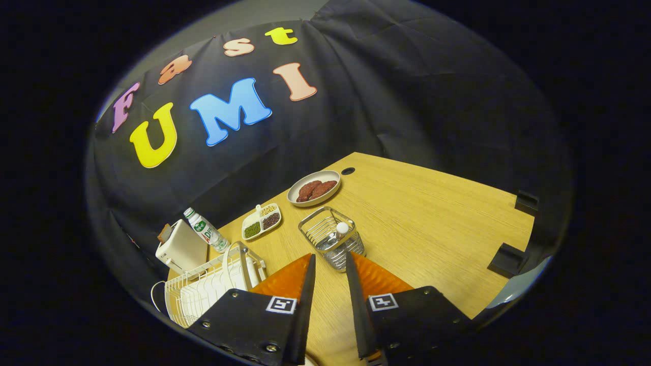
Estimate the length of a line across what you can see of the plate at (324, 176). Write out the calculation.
Real size ~ 20.6 cm
Edge pixels: (289, 201), (339, 176)
Apparent size = sqrt((339 - 289)**2 + (201 - 176)**2) = 56 px
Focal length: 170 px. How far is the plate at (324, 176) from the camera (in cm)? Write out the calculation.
Depth = focal length * real size / apparent size = 170 * 20.6 / 56 = 62.5 cm
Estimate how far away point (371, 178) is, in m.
0.546
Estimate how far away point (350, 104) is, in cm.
87.1
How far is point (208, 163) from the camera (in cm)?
61.3
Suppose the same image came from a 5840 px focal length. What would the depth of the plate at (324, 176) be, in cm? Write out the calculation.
Depth = focal length * real size / apparent size = 5840 * 20.6 / 56 = 2148.3 cm
